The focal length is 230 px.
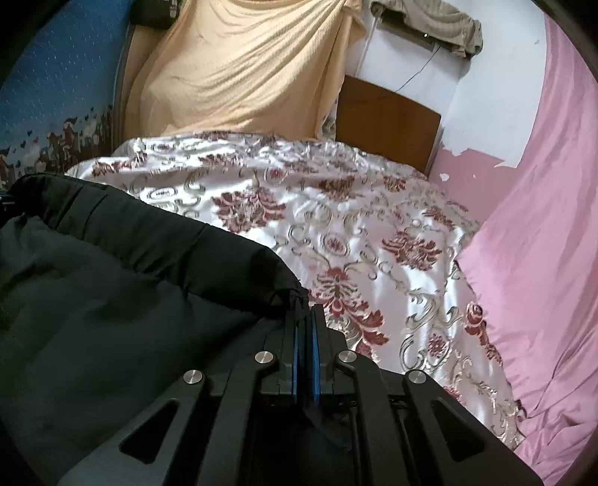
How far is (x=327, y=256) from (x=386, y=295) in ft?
0.409

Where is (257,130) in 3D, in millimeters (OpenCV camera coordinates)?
(-208, -593, 992)

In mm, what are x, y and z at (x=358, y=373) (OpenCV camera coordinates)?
(19, 40, 66)

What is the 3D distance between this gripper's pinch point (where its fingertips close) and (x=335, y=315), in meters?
0.193

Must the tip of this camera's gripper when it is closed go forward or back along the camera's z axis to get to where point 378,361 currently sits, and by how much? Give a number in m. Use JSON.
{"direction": "forward", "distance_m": 0.136}

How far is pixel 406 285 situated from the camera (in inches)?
15.52

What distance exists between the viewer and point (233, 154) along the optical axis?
655 mm

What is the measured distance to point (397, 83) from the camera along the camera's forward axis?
1.139m

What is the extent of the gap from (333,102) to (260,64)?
0.520 metres

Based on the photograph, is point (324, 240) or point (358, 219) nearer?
point (324, 240)

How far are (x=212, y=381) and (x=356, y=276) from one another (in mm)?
345

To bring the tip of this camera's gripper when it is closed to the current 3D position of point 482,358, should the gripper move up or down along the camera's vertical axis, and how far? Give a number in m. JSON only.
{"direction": "down", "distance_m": 0.144}

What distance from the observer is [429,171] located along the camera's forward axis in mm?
1395

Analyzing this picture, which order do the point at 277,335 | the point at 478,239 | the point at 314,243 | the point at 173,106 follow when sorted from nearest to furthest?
the point at 277,335 → the point at 314,243 → the point at 478,239 → the point at 173,106

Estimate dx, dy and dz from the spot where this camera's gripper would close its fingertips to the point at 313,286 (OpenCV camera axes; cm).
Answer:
(1.9, 1.4, 21.3)

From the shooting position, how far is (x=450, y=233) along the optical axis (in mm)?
593

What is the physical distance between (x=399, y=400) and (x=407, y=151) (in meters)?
1.629

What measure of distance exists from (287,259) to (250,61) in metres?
1.170

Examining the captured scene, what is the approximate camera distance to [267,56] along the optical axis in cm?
89.0

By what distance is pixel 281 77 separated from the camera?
0.934 metres

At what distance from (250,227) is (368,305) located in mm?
255

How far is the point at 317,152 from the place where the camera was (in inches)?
42.74

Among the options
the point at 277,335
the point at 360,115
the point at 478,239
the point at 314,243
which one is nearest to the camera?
the point at 277,335

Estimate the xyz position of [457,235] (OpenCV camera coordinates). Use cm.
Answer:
(48.1, -5.3, 58.8)

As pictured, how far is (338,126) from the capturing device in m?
1.306

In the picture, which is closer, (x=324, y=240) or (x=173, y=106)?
(x=324, y=240)

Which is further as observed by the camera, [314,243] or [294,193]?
[294,193]
